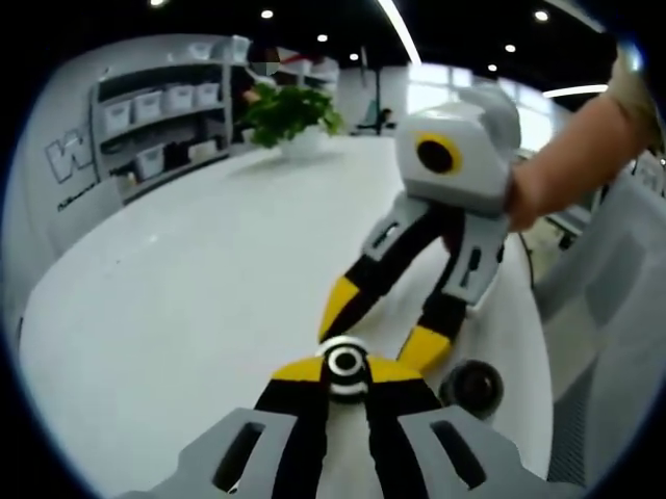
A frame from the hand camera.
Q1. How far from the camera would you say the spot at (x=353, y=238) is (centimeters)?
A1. The depth is 27.1 centimeters.

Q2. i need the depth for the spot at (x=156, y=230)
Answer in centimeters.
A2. Approximately 33.3 centimeters.

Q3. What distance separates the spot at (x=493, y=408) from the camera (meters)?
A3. 0.082 meters.

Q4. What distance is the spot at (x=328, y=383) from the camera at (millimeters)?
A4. About 103 millimeters from the camera.

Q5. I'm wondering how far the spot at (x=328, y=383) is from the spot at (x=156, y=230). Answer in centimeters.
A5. Somewhere around 45.1 centimeters.

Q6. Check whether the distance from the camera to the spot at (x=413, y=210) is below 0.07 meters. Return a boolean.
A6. False

